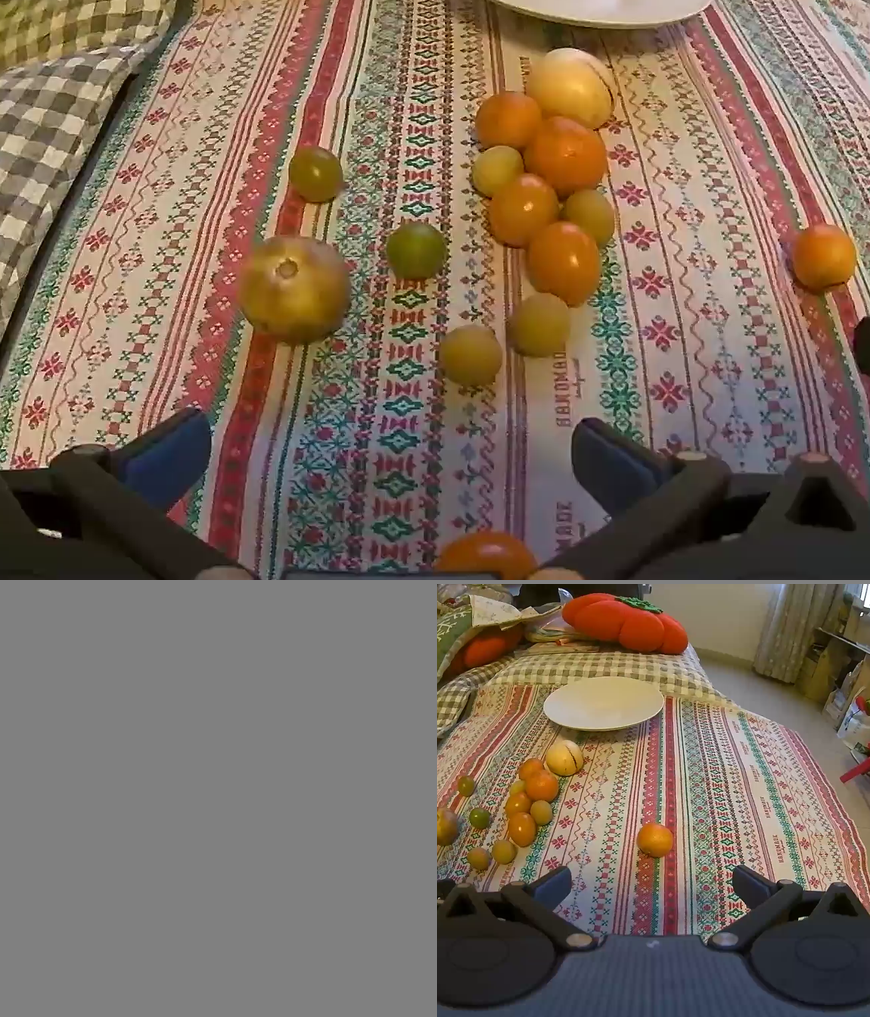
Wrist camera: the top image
For a two-finger grasp, how wide is the large russet fruit at pixel (293, 299)?
roughly 4.7 cm
Tell me the distance from the viewpoint to the large russet fruit at pixel (293, 299).
Its depth is about 22.3 cm.
